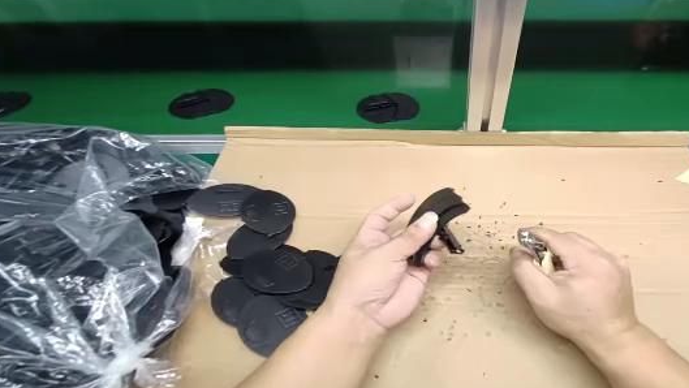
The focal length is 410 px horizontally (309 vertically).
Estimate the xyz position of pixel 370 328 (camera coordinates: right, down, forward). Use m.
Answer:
(0.020, 0.124, 0.295)

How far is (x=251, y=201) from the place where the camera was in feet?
1.556

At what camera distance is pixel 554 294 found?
273 millimetres

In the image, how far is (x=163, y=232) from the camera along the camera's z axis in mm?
440

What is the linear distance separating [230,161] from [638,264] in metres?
0.468

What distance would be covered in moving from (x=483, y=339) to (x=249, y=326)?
0.194 metres

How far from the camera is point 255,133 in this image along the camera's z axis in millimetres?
534

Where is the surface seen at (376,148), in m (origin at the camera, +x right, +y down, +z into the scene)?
(0.040, -0.074, 0.495)

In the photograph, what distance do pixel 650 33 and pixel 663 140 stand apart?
1.394 metres

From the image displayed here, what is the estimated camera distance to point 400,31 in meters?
1.500

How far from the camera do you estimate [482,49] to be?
34.1cm

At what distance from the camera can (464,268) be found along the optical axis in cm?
38.0

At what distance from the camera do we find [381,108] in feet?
1.824

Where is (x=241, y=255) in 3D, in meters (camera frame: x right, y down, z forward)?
(-0.093, 0.076, 0.429)

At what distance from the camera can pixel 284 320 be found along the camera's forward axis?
37.4 cm
